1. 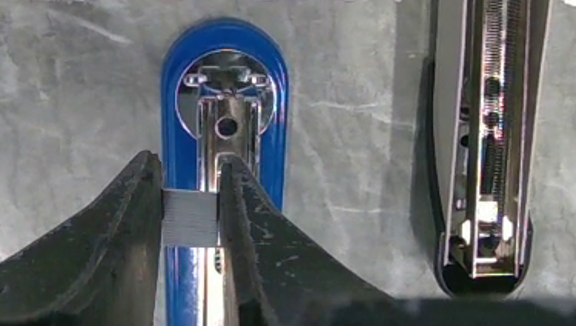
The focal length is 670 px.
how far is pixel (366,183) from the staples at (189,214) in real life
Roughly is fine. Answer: 3 inches
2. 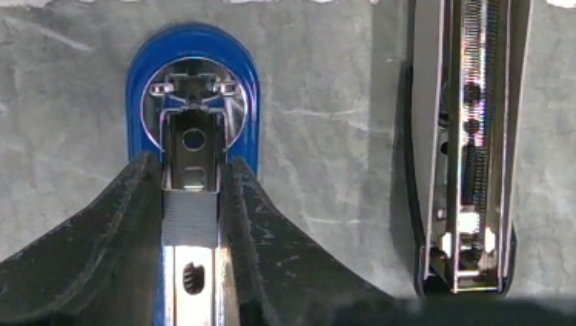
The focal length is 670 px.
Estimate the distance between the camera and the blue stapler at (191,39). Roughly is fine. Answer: 7 inches
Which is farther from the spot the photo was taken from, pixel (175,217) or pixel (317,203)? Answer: Pixel (317,203)
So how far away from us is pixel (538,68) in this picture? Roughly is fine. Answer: 8 inches
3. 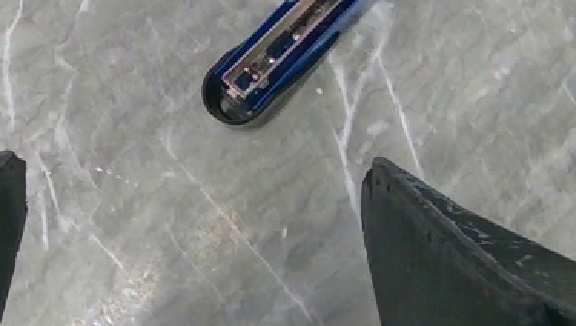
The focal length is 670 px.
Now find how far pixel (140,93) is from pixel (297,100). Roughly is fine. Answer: 3 inches
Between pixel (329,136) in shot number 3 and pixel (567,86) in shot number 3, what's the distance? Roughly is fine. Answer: 4 inches
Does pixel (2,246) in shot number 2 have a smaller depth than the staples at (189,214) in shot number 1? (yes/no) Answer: No
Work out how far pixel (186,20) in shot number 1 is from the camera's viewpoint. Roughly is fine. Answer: 7 inches
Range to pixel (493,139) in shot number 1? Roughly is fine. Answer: 7 inches
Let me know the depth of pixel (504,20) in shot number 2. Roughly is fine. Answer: 6 inches
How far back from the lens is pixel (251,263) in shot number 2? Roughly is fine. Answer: 3 inches
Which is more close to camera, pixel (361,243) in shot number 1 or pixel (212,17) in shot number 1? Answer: Pixel (212,17) in shot number 1
